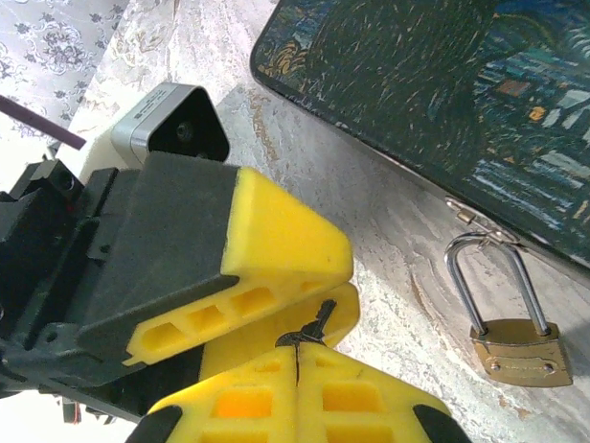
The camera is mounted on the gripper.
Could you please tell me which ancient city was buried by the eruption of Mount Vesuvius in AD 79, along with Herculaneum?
Pompeii

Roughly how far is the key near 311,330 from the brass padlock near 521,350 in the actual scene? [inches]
Roughly 3.2 inches.

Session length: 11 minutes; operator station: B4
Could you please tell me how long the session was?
The session was 11 minutes long.

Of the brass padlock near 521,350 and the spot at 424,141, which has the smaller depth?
The spot at 424,141 is the nearer one.

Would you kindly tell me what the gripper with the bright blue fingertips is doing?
The gripper fingertips in view are actually yellow rather than blue, and they are around a small dark key.

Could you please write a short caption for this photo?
Yellow-tipped robot grippers work with a small key near a painted box and a brass padlock.

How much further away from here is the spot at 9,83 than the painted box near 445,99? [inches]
Something like 14.6 inches.

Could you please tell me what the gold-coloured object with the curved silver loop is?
It is a padlock.

